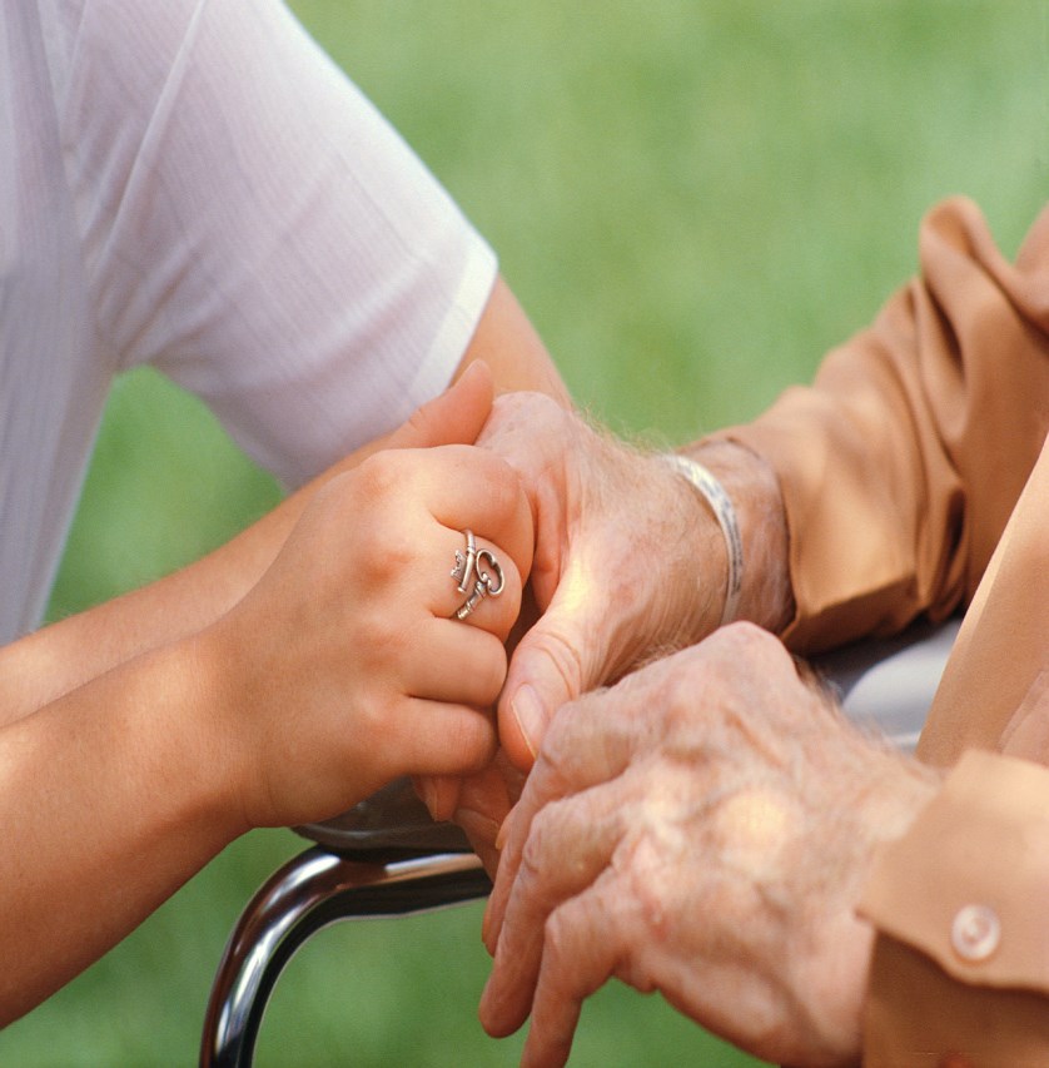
Input: What length does the silver bracelet have? Tell me briefly.
Output: Measured along its longest side, the silver bracelet is about 2.7 inches.
Input: open gripper how much for the silver ring at x=483, y=574? Tell me briefly.
Output: The true width of the silver ring at x=483, y=574 is 0.7 inches.
Input: what's the real distance the silver ring at x=483, y=574 to the silver bracelet at x=722, y=521
Tell me briefly.
Output: Between the silver ring at x=483, y=574 and the silver bracelet at x=722, y=521, the distance is 6.2 inches.
